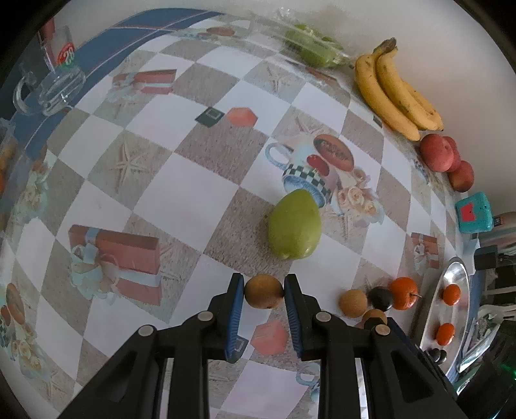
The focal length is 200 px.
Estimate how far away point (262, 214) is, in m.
0.160
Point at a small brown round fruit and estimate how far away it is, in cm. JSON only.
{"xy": [263, 291], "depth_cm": 12.0}
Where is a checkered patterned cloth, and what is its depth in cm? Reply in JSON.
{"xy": [181, 200], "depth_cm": 14.5}
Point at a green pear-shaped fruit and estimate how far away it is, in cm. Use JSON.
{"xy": [295, 225], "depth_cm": 12.8}
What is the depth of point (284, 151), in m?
0.178
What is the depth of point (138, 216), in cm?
13.3
